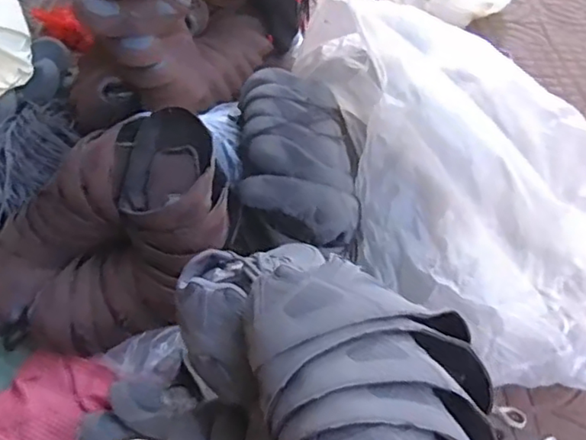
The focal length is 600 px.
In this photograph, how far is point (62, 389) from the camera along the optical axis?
89.2cm

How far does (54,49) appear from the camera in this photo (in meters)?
1.315

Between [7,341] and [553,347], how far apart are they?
2.765 feet

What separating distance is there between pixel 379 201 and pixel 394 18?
32.5 cm

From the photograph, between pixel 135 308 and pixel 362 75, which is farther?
pixel 362 75

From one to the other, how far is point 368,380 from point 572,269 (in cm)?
62.4

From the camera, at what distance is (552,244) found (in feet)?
3.216

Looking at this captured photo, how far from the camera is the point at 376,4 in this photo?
103.3cm

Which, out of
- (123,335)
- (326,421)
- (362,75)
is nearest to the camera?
(326,421)

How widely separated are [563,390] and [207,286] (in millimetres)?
666

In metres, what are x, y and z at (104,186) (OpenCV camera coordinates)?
(-0.290, -0.053, 0.917)

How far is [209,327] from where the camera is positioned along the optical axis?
2.026ft

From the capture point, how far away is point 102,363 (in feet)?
3.109

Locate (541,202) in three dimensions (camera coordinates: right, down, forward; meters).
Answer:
(0.412, -0.032, 1.008)

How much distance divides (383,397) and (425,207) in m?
0.498

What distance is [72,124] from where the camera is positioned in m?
1.191

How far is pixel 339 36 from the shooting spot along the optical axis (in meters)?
1.069

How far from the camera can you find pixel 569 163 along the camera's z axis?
110.5 centimetres

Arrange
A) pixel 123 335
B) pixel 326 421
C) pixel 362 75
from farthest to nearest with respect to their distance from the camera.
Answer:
pixel 362 75 → pixel 123 335 → pixel 326 421

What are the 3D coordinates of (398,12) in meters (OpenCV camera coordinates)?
(0.184, -0.363, 1.038)

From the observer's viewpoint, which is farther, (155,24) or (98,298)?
(155,24)

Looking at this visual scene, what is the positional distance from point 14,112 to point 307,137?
2.026ft

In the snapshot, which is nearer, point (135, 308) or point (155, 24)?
point (135, 308)
